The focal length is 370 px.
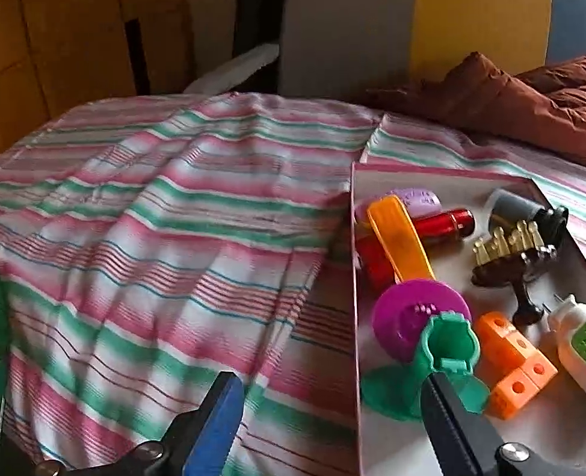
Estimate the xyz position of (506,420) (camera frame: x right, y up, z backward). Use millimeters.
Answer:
(119, -101, -163)

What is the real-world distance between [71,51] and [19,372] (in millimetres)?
945

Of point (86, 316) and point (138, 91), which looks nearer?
point (86, 316)

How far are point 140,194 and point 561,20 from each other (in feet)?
3.404

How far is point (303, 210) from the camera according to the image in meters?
0.326

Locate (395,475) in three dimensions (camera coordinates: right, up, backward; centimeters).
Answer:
(4.9, -11.8, -15.2)

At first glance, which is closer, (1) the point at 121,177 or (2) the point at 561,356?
(2) the point at 561,356

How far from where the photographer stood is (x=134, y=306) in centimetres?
25.3

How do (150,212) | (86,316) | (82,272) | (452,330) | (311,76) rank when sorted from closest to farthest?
(452,330)
(86,316)
(82,272)
(150,212)
(311,76)

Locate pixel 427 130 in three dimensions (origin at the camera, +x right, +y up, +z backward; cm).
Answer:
(17.0, 14.3, -44.6)

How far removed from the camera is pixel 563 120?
14.81 inches

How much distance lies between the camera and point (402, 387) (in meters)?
0.181

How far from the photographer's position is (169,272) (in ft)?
0.929

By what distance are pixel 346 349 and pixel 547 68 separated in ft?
2.382

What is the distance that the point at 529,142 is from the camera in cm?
41.5

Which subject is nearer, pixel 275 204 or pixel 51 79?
pixel 275 204

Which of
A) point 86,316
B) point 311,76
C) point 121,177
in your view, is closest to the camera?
point 86,316

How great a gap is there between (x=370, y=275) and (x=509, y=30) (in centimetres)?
90.5

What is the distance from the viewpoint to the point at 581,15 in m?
0.622

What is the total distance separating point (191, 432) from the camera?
0.080 meters

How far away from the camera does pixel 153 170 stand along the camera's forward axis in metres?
0.413

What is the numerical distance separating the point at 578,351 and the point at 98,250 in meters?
0.366

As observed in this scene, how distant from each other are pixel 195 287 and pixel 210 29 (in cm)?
134.2
